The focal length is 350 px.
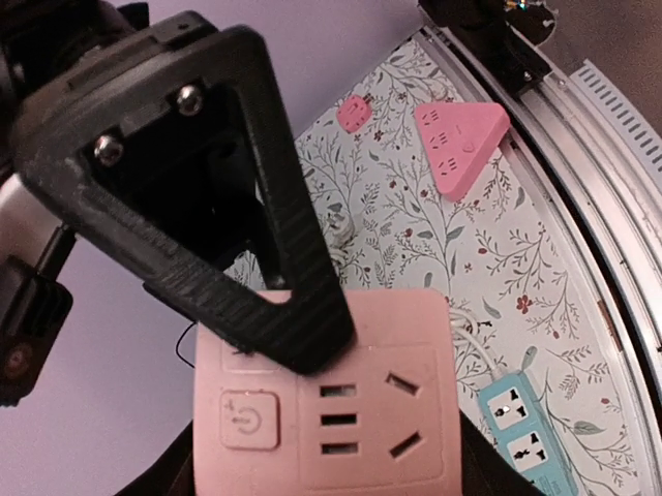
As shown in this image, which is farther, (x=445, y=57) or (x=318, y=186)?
(x=318, y=186)

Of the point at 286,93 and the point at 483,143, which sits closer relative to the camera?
the point at 483,143

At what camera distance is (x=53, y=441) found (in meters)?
0.412

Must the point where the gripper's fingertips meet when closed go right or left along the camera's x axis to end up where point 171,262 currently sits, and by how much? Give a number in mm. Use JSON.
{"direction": "left", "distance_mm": 29}

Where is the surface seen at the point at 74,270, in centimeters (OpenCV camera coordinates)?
(-52.2, 5.6, 60.3)

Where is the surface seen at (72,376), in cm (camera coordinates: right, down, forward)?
(-46.7, 24.6, 50.2)

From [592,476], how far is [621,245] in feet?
0.760

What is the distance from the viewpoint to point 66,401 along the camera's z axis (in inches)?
18.48

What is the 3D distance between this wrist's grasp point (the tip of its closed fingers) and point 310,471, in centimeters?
3.0

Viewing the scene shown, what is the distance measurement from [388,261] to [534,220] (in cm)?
20.0

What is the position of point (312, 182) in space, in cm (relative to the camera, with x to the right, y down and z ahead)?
(-2.5, -10.9, 62.8)

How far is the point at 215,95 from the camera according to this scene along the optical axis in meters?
0.075

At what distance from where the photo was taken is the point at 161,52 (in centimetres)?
6.6

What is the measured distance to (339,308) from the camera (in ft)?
0.217

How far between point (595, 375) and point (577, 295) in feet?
0.274

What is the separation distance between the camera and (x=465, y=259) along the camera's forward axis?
0.392 m

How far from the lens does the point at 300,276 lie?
0.212 feet

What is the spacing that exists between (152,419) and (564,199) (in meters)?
0.762

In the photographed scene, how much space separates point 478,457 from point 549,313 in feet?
1.021

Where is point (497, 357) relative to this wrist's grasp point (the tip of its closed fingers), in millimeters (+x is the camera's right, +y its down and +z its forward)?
(182, 69, 243)

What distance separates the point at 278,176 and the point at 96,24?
133mm

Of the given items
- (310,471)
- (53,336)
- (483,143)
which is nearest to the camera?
(310,471)

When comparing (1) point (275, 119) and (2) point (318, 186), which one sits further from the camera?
(2) point (318, 186)

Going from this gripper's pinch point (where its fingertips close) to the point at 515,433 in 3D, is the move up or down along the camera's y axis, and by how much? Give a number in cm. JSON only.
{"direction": "down", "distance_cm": 13.0}

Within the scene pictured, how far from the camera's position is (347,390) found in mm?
72

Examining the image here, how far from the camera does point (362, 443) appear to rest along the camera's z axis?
6.6 cm

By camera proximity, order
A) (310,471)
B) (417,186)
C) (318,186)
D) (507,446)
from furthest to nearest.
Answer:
(318,186), (417,186), (507,446), (310,471)
